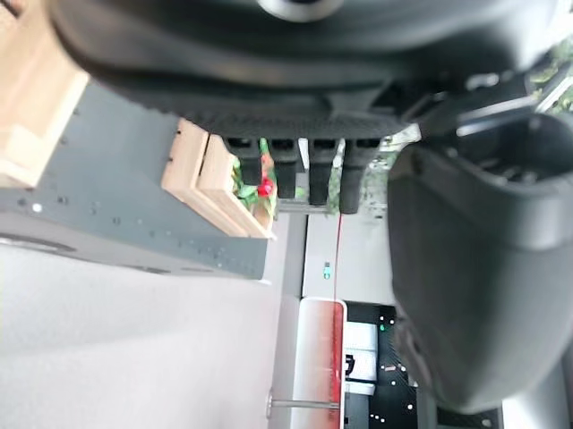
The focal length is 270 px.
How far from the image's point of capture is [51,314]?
2.543 ft

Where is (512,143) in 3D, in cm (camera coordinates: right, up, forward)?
(4.3, 1.6, 5.5)

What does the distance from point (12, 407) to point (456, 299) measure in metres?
1.077

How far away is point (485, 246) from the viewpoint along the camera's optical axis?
0.052 meters

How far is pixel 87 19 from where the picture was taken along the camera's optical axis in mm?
43

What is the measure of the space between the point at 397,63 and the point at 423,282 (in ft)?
0.161

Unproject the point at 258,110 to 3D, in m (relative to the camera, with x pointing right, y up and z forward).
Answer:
(-0.009, 0.025, 0.060)

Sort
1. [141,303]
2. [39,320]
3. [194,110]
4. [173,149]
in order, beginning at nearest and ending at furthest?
[194,110]
[173,149]
[39,320]
[141,303]

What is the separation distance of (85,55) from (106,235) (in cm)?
46.7

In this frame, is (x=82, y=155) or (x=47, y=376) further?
(x=47, y=376)

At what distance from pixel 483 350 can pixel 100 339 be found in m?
1.199

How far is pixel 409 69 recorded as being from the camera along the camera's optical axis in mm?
46

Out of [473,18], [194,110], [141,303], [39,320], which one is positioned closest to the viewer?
[473,18]

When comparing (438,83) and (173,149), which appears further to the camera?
(173,149)

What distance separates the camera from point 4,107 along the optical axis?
0.201 metres

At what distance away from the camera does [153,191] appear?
51.6 cm

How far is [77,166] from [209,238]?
375mm

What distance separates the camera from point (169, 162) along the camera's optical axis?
533 millimetres

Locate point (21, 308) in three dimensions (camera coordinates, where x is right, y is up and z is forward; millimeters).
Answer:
(-729, -223, 698)

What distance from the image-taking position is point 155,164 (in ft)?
1.699

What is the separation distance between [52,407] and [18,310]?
1.041 ft

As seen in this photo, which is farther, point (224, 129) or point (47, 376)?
point (47, 376)

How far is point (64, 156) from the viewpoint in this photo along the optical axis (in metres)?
0.359
